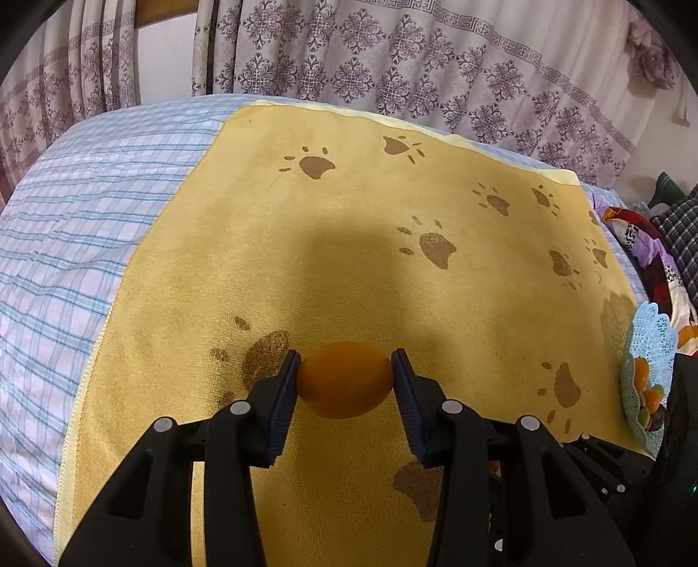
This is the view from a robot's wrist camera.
Of the two, pixel (539, 117) and pixel (415, 354), the farther is pixel (539, 117).
The real-world distance between pixel (482, 401) and pixel (539, 117) is approximately 91.8 centimeters.
The distance of pixel (339, 409) from pixel (415, 354) is about 8.3 centimeters.
From the lens, pixel (436, 294) is about 20.3 centimeters away.
Pixel (522, 260) lies at a distance from pixel (530, 167) of about 31.6 centimeters.
In this photo, of pixel (339, 409) and pixel (530, 167), the more distant one is pixel (530, 167).
Pixel (482, 401) has a depth from the camera of 16.1 centimeters.
